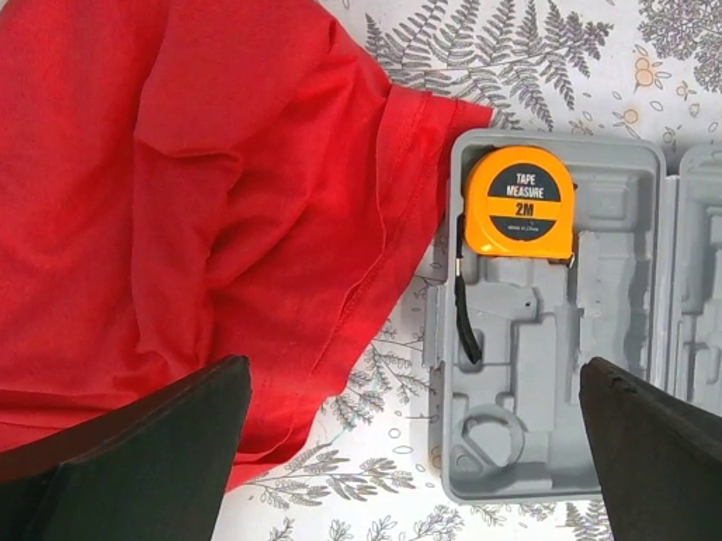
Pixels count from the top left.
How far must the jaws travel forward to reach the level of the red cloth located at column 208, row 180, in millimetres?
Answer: It's 126 mm.
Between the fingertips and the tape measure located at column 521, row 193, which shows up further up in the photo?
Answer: The tape measure located at column 521, row 193 is further up in the photo.
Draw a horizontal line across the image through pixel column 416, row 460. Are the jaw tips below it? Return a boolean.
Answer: False.
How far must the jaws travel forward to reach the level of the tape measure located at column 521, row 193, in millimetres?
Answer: It's 143 mm.
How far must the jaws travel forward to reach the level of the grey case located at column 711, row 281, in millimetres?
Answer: It's 127 mm.
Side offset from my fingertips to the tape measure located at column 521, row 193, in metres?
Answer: For the tape measure located at column 521, row 193: 0.054 m to the right.
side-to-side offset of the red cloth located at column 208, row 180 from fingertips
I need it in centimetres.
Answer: Looks like 9.8 cm to the left.
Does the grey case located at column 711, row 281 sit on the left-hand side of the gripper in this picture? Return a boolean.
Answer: False
